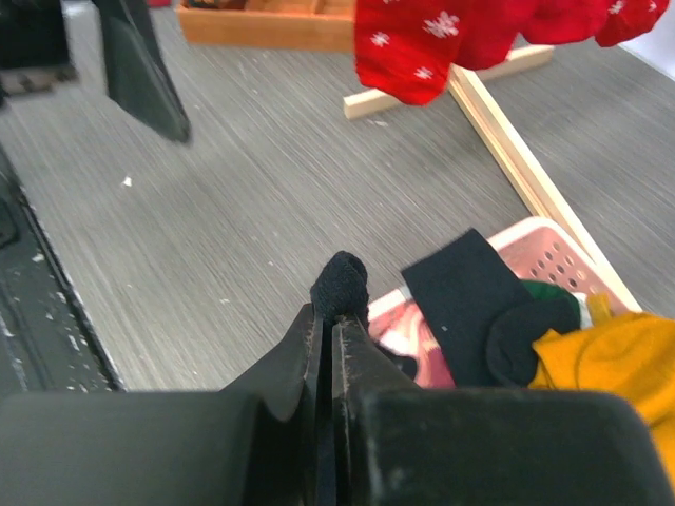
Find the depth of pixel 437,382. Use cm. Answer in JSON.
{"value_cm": 32.2}

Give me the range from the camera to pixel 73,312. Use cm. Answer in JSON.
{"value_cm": 43.8}

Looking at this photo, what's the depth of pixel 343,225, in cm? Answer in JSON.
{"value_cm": 47.4}

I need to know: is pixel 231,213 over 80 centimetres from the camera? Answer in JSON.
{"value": false}

